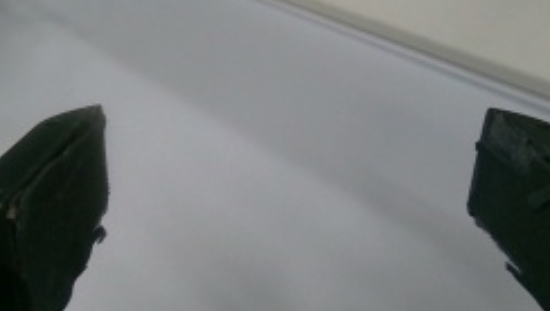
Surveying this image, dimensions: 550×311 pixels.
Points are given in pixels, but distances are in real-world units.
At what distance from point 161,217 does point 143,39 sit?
4.91 inches

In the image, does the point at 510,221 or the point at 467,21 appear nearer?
the point at 510,221

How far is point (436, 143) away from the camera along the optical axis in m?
0.21

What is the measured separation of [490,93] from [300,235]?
10.8cm

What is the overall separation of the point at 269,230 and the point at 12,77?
183mm

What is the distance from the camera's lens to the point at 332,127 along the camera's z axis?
220mm

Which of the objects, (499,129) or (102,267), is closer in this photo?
(499,129)

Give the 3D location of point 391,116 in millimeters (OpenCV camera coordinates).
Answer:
(51, -18, 220)

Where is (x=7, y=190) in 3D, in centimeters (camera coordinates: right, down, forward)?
(-3.0, 0.4, 5.4)

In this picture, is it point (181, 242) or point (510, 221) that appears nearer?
point (510, 221)

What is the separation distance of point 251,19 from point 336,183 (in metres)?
0.12

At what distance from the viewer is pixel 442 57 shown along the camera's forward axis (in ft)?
0.75

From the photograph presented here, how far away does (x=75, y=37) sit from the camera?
0.29 metres

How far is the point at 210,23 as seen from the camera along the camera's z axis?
0.915ft

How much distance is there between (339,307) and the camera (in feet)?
0.56

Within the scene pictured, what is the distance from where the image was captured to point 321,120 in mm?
223

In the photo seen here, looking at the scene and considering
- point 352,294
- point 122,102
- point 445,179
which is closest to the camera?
point 352,294

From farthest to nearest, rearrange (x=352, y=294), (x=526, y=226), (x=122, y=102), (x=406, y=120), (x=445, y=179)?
(x=122, y=102)
(x=406, y=120)
(x=445, y=179)
(x=352, y=294)
(x=526, y=226)

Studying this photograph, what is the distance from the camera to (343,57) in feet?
0.81

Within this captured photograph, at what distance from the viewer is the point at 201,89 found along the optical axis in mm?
245

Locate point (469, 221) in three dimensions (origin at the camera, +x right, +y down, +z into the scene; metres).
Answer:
(0.070, 0.024, 0.185)

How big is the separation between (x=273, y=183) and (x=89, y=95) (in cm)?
11.6

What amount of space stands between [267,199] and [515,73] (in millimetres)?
118
